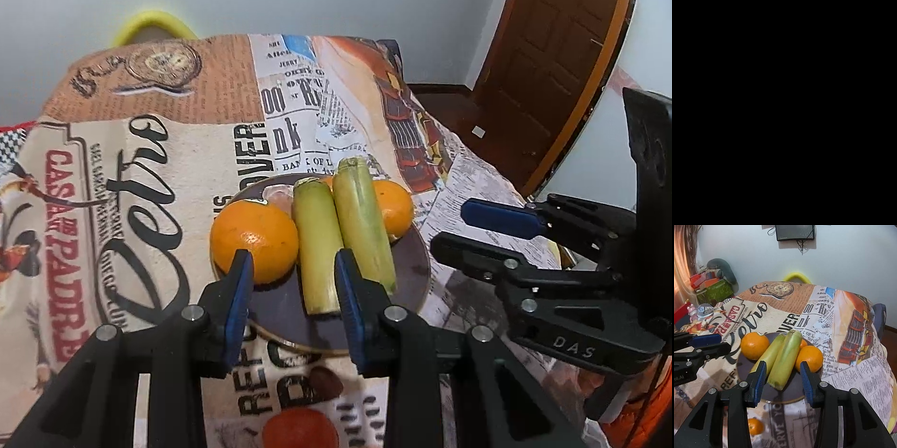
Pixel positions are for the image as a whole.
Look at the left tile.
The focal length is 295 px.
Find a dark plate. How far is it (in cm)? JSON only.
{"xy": [410, 281], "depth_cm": 23.3}
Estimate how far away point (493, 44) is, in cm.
155.8
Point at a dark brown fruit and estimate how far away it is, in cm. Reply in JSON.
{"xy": [327, 381], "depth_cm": 17.0}
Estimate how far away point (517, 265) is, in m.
0.101
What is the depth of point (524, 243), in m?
0.292
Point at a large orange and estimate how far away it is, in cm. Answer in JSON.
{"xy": [255, 240], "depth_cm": 19.7}
